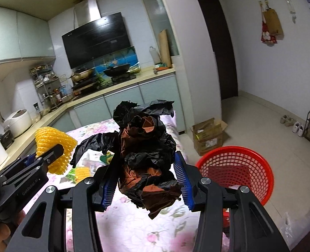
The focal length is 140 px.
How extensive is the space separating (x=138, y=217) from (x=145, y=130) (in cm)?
22.0

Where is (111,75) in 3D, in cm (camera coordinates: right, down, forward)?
(-47.6, -56.1, 138.1)

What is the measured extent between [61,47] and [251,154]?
7.184 ft

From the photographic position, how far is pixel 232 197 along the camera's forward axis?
6.3 centimetres

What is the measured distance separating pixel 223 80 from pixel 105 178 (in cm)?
244.0

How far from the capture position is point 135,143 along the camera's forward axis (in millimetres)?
92

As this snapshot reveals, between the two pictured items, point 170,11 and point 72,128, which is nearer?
point 170,11

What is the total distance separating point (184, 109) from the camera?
1414mm

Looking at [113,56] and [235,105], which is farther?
[235,105]

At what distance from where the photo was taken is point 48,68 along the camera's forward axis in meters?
1.27

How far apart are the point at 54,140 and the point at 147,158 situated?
0.15m

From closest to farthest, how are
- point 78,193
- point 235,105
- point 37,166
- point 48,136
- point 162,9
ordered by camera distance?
point 78,193
point 37,166
point 48,136
point 162,9
point 235,105

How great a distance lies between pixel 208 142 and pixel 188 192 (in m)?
1.21

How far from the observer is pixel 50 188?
0.187ft

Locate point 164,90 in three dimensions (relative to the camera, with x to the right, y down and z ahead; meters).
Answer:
(0.097, -0.356, 1.338)

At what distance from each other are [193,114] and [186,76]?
35.1 centimetres

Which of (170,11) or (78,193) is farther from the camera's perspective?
(170,11)

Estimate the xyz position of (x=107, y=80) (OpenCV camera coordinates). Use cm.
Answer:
(-64.0, -62.3, 169.0)

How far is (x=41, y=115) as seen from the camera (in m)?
1.09

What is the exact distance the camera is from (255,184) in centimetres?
27.1

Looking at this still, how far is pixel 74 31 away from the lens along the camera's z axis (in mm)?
1199

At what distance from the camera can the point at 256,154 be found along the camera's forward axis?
281mm

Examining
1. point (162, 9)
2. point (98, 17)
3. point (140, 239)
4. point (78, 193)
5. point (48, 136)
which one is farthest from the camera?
point (98, 17)
